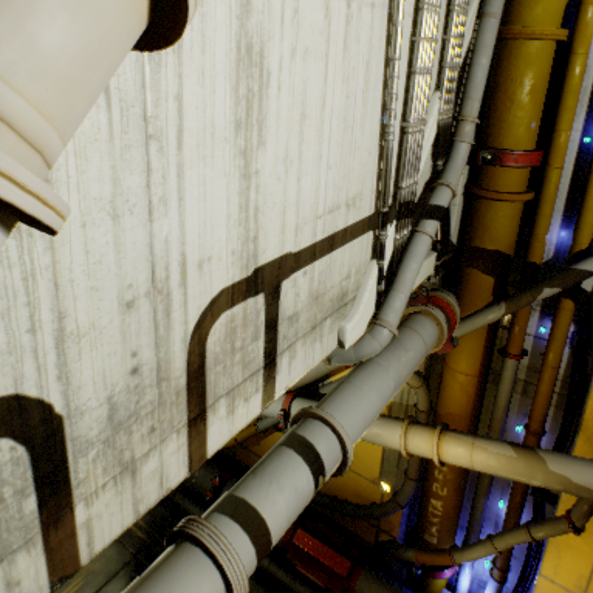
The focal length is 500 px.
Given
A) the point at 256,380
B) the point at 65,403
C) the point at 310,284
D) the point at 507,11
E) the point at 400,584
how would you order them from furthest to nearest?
the point at 400,584 → the point at 507,11 → the point at 310,284 → the point at 256,380 → the point at 65,403

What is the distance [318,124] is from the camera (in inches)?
148

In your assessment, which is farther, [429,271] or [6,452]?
[429,271]

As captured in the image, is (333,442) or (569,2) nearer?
(333,442)

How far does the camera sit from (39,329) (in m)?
2.33

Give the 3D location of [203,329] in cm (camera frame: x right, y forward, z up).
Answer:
(-63, 336, -20)

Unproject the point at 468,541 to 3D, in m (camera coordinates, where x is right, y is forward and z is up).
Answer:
(3.14, 10.03, -4.40)

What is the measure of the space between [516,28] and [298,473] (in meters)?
5.89

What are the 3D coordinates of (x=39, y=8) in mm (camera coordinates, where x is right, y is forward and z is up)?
(-405, 707, 452)

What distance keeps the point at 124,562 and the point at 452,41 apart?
11.5m

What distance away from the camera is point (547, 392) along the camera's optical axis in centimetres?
810

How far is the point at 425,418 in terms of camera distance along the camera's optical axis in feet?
30.3

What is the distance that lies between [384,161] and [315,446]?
8.85 ft

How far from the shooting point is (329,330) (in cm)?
506

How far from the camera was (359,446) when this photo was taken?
1070cm

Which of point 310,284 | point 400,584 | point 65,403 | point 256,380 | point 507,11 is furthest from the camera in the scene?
point 400,584

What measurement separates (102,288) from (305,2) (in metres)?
2.34

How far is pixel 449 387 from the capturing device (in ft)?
28.6

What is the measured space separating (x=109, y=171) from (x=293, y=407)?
7.86 meters

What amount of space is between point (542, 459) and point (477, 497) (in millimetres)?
2606

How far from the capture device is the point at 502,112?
6604 millimetres

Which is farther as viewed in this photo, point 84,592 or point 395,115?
point 84,592

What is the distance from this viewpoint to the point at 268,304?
3955 mm
